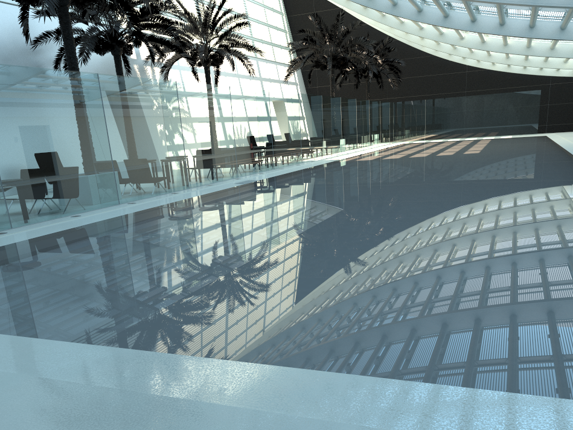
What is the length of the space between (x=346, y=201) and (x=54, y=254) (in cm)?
533

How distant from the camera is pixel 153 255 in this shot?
649 cm

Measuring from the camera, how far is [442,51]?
3171 cm

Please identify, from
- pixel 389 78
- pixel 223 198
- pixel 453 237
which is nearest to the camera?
pixel 453 237

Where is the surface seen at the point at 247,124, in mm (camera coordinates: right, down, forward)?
(-1236, -2842, 17636)

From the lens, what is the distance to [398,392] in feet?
8.61

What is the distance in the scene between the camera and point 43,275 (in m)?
5.80

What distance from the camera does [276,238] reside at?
7.03 metres

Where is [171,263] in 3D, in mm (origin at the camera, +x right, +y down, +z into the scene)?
(-1300, 548, 5964)

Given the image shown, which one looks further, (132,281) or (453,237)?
(453,237)

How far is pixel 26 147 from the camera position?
963 centimetres

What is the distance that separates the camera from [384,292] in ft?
14.3

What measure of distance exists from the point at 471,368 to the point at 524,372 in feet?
0.91

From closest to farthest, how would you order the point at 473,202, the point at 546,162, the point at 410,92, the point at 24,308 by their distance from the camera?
the point at 24,308 → the point at 473,202 → the point at 546,162 → the point at 410,92

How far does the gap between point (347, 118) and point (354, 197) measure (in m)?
18.1

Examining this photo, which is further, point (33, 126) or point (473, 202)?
point (33, 126)

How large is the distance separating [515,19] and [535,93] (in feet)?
57.7

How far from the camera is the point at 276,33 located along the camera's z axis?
39027 mm

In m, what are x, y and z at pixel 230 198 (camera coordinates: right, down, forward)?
(-1.22, -0.33, 11.82)

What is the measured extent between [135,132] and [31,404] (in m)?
10.3

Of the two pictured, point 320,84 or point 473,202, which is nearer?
point 473,202

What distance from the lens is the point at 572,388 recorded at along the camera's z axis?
8.43 ft

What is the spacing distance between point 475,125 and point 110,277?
34802 mm
